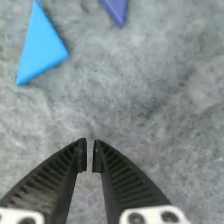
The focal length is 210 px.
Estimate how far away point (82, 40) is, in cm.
12.7
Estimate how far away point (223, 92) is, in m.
0.138
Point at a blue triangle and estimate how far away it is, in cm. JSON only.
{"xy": [41, 46], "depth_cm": 11.7}
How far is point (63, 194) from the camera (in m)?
0.089
